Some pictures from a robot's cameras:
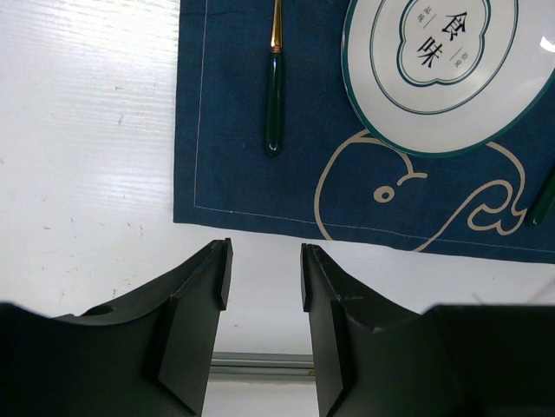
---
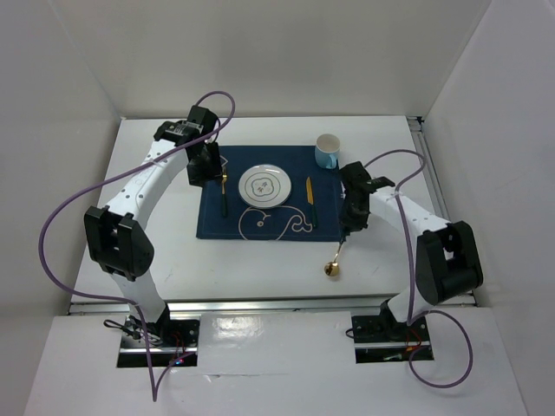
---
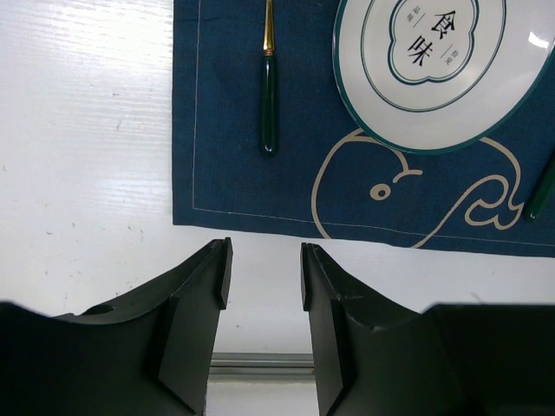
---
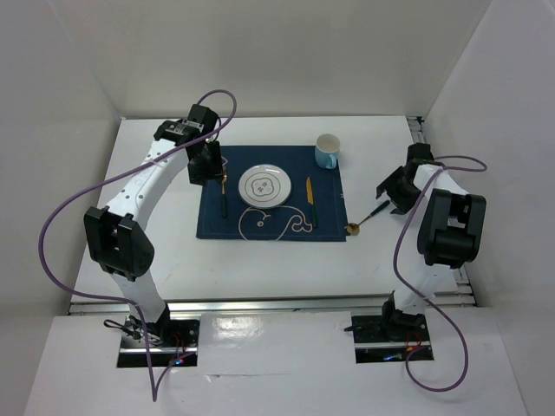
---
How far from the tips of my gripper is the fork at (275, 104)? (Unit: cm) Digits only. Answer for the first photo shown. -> 16.5
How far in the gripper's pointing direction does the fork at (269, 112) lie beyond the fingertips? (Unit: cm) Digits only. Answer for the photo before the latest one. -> 16.2
